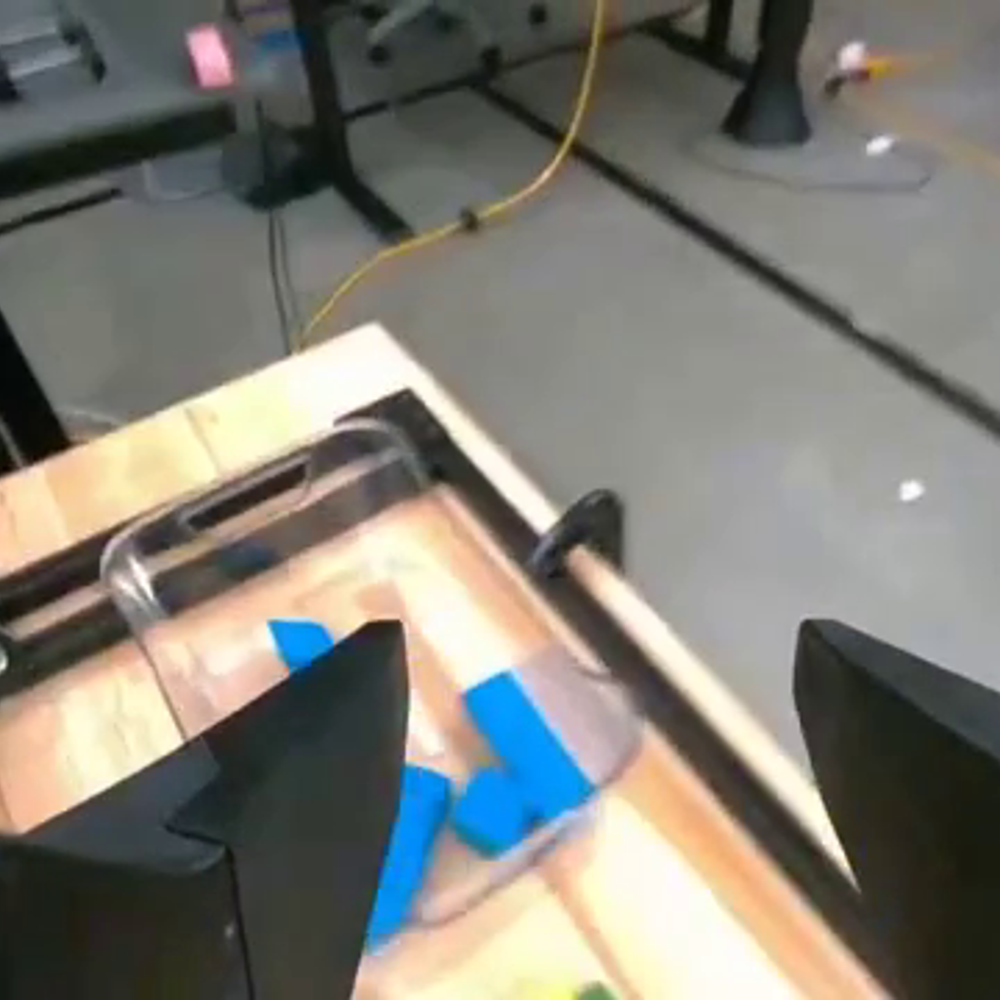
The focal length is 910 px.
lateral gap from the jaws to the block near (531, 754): 1.1 centimeters to the left
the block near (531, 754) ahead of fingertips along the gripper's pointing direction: 29.3 centimeters
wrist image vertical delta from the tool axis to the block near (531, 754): 22.8 centimeters down
